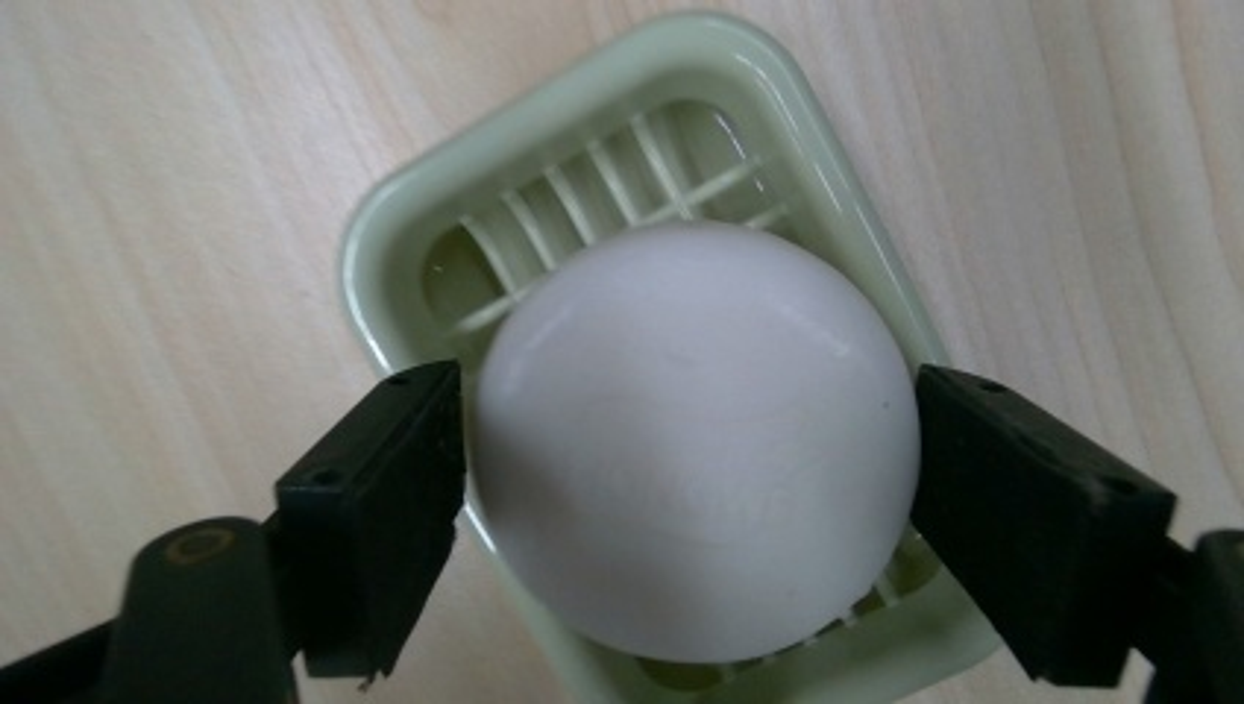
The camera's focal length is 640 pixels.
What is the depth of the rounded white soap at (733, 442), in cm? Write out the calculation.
Real size ≈ 5.1 cm
Edge pixels: (473, 442), (916, 442)
Size in pixels = 916 - 473 = 443 px
Depth = focal length × real size / size in pixels = 640 × 5.1 / 443 = 7.4 cm
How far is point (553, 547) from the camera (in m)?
0.073
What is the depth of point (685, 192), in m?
0.127
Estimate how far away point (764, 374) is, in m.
0.069
